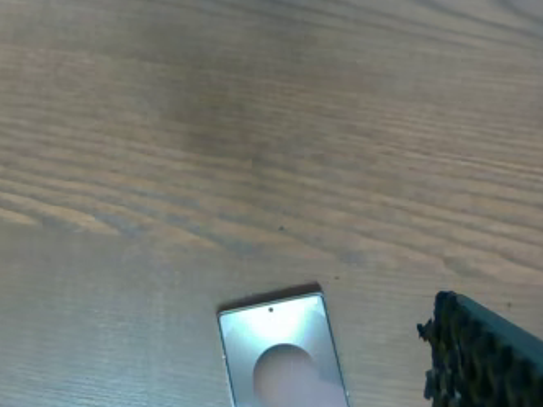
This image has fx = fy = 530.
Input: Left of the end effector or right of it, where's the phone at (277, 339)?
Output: right
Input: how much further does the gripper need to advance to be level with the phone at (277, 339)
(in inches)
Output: 7.7
